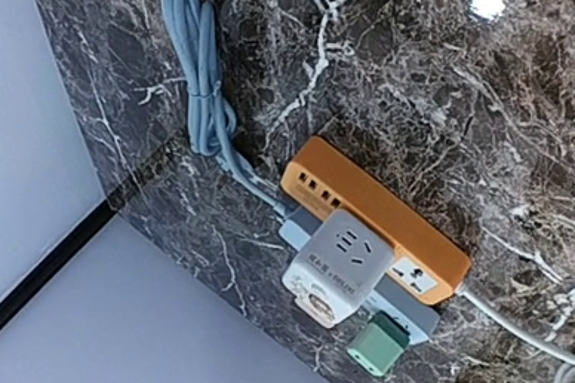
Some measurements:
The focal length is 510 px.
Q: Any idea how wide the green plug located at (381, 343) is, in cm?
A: 4.9 centimeters
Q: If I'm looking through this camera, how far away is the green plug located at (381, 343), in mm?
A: 434 millimeters
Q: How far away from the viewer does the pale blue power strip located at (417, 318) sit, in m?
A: 0.426 meters
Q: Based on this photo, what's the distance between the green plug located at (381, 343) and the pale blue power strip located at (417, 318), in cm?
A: 4.0 centimeters
